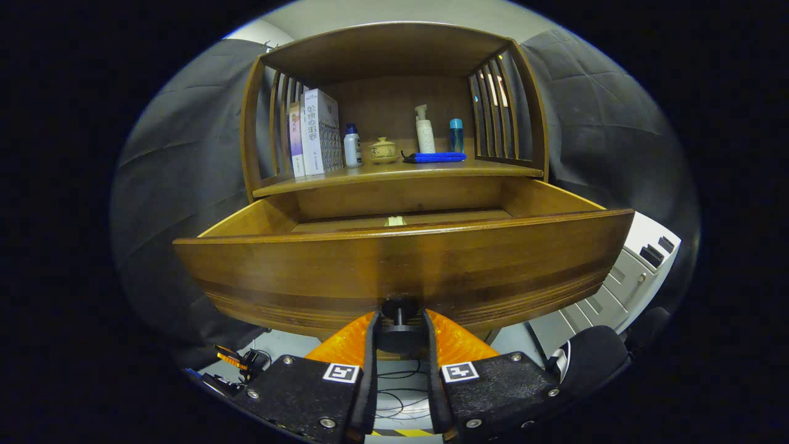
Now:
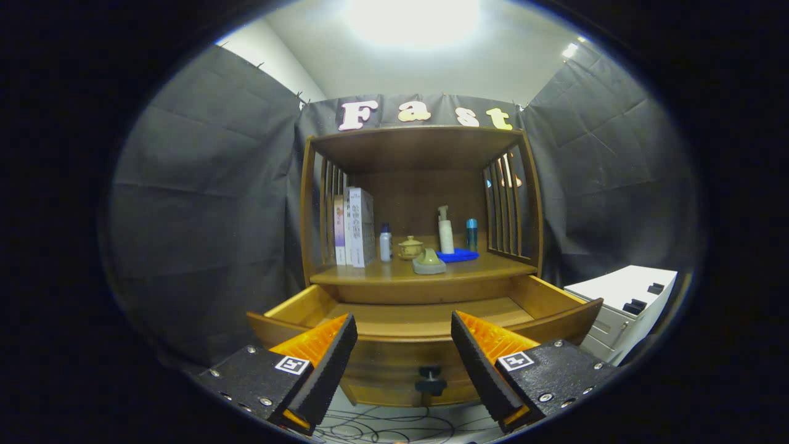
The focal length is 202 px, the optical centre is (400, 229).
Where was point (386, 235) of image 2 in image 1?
[351, 136]
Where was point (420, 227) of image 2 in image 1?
[395, 132]
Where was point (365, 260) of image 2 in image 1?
[325, 165]
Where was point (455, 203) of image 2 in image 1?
[436, 108]
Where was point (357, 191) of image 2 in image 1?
[314, 92]
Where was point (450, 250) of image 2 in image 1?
[430, 150]
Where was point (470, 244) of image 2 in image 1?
[455, 146]
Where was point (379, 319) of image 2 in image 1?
[343, 229]
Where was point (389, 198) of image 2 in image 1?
[357, 103]
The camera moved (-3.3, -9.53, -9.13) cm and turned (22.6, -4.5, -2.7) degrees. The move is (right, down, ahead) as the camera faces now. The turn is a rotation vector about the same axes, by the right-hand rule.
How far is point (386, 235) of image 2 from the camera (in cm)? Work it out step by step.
In image 1: (351, 136)
Lens distortion: too large to triangulate
Depth by eye ≈ 62.0 cm
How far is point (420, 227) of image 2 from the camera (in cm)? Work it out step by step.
In image 1: (395, 132)
Lens distortion: too large to triangulate
Depth by eye ≈ 74.3 cm
